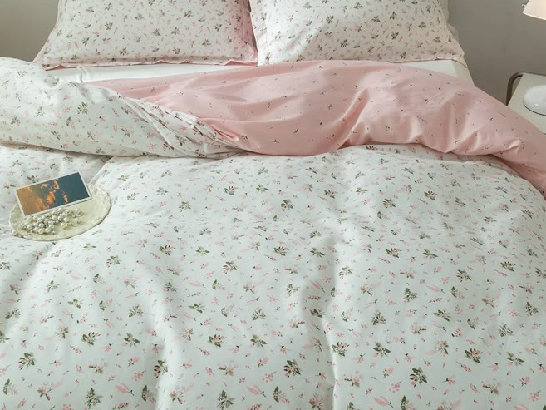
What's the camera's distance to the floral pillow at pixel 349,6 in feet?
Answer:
11
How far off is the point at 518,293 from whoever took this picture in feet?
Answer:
8
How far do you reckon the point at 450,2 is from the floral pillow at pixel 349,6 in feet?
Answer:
2
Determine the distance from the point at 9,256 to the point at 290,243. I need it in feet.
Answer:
2
